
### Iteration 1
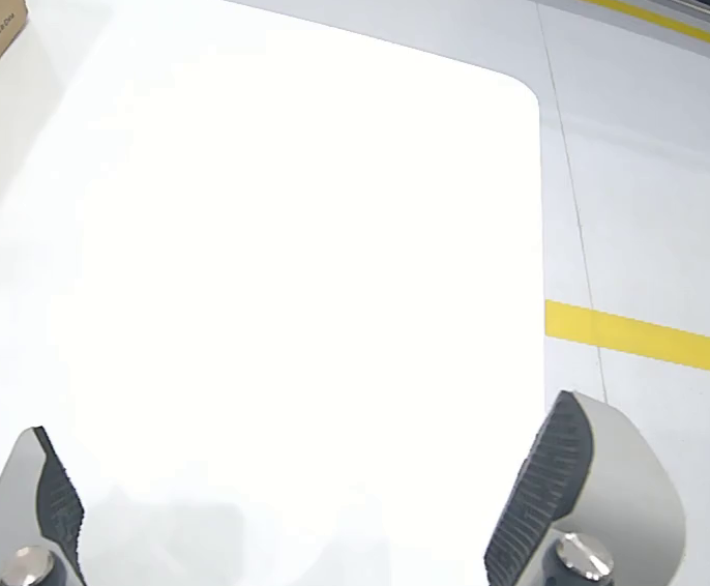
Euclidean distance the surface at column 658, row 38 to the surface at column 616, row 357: 4.9 feet
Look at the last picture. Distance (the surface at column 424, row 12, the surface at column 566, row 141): 2.1 feet
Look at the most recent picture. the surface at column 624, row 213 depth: 4.5 feet

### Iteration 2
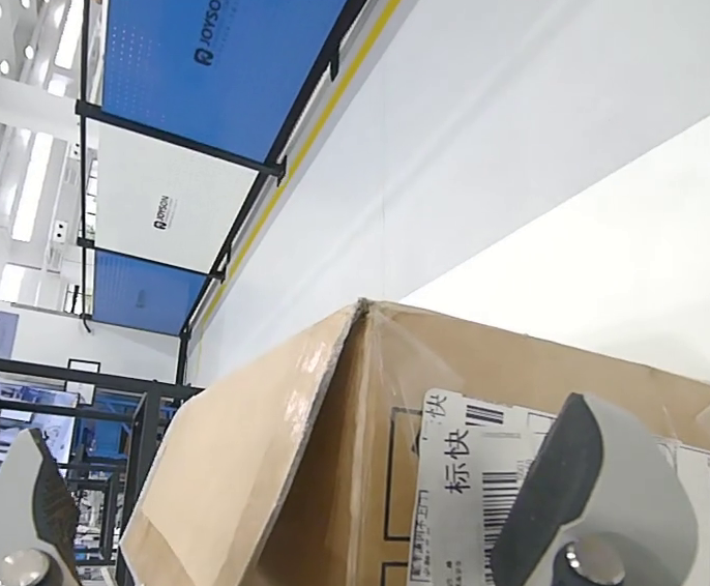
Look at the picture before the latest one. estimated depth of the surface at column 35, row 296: 0.9 feet

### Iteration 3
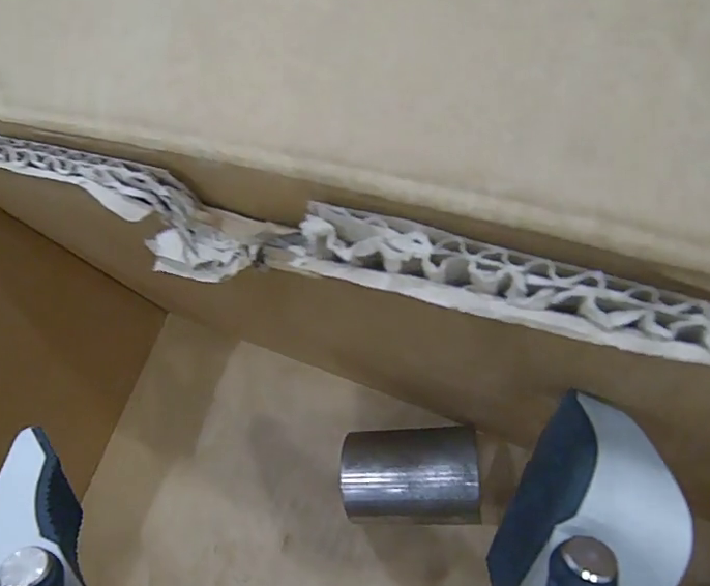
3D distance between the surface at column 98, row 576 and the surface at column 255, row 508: 0.3 feet
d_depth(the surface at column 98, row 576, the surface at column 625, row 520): 0.5 feet

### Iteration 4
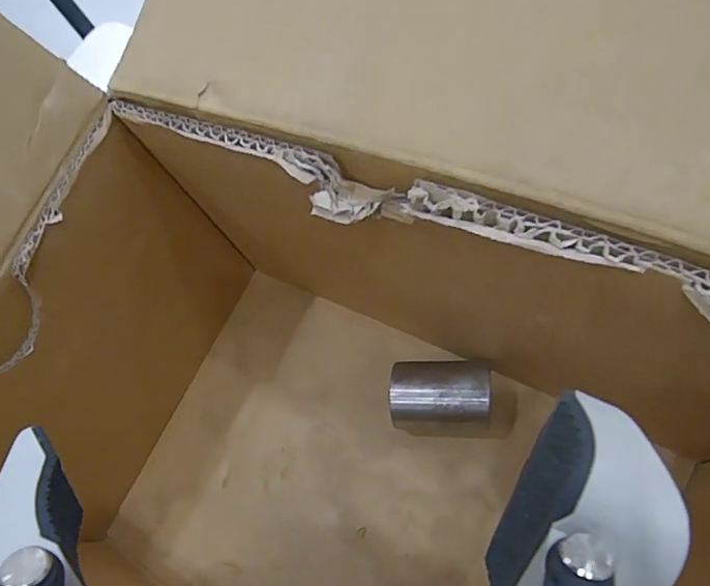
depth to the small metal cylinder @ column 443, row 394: 0.8 feet
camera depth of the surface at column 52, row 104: 0.7 feet

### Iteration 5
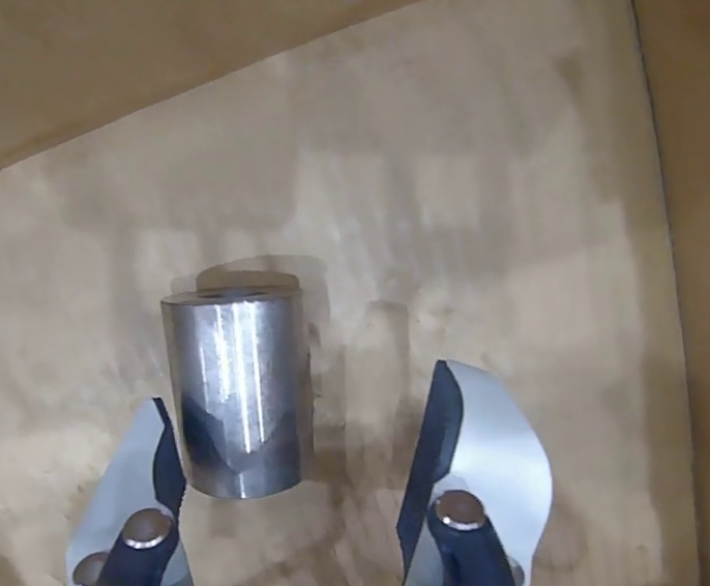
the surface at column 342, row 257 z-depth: 0.5 feet
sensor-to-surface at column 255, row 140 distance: 0.5 feet
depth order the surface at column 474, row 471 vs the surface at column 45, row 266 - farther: The surface at column 45, row 266
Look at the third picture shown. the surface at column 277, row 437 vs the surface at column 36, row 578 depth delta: 0.5 feet
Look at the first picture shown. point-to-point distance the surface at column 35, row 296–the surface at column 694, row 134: 6.3 feet
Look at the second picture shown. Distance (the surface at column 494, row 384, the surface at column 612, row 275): 0.5 feet
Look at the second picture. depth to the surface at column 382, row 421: 0.5 feet
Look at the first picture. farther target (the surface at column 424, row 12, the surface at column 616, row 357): The surface at column 424, row 12
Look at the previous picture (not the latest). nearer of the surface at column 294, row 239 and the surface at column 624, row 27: The surface at column 624, row 27
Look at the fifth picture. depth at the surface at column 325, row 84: 0.5 feet
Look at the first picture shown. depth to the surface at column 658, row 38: 6.4 feet
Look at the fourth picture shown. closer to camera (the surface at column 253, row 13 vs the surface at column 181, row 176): The surface at column 253, row 13
